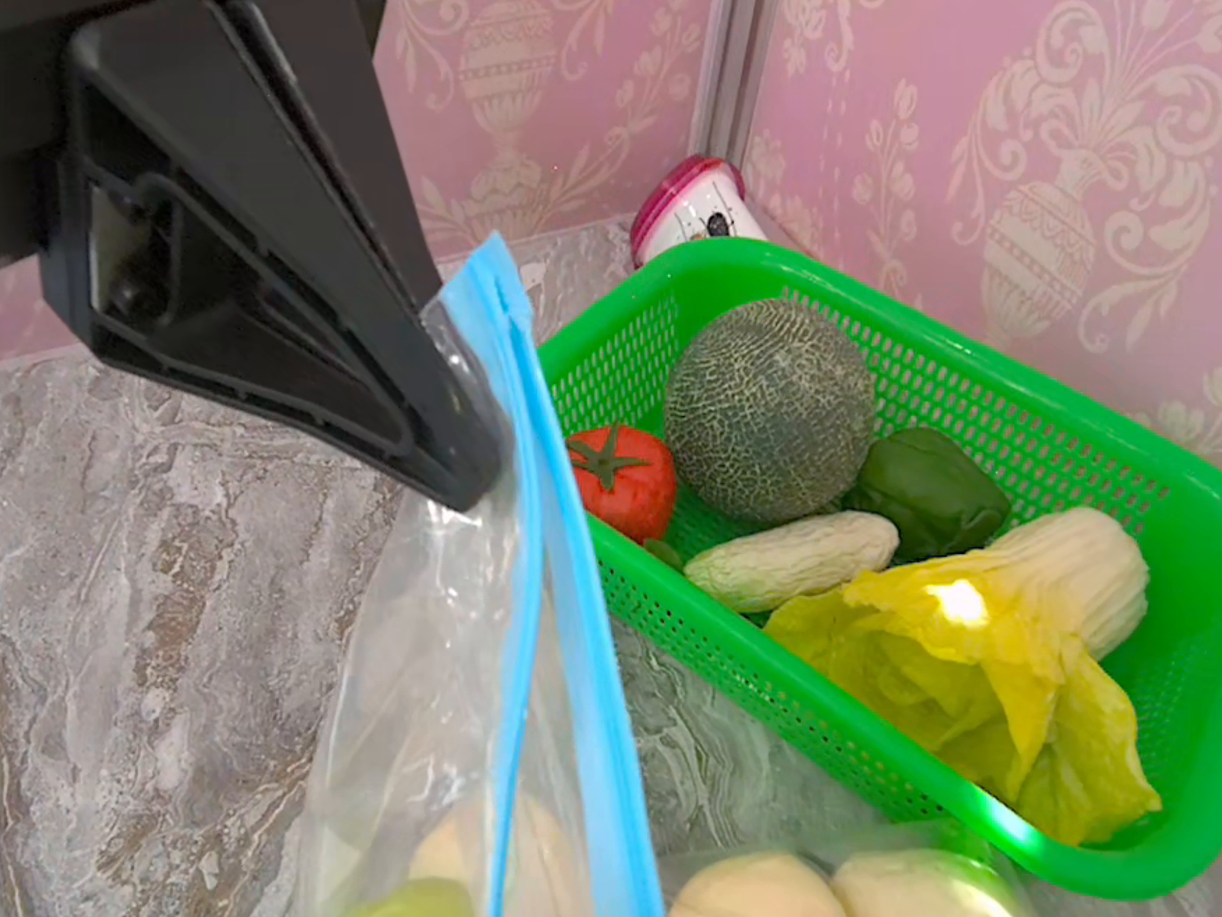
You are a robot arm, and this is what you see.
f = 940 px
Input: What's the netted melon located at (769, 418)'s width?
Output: 0.112m.
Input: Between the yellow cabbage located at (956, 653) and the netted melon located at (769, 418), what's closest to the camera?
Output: The yellow cabbage.
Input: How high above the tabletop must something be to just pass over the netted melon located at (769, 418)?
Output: 0.127m.
